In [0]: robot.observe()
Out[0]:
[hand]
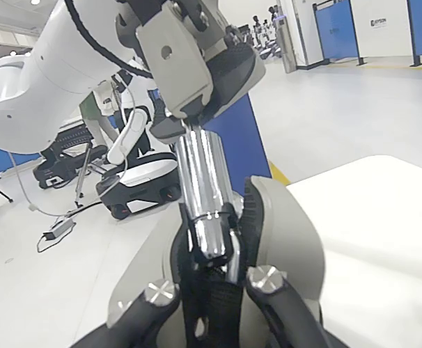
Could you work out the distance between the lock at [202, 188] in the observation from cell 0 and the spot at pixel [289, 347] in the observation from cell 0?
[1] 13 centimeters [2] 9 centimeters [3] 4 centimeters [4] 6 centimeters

4

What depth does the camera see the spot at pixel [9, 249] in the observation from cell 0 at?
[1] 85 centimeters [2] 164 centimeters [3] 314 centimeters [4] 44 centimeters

3

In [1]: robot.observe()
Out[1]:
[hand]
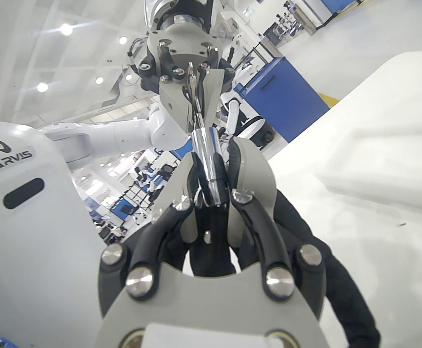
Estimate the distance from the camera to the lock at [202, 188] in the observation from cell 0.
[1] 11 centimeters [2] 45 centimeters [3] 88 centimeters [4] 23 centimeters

1

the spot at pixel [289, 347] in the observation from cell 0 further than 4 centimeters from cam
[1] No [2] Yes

2

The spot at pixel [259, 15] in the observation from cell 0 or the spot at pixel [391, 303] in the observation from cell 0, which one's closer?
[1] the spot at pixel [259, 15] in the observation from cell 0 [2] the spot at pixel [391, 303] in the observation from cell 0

2

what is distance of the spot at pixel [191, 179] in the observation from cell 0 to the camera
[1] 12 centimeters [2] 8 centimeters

1

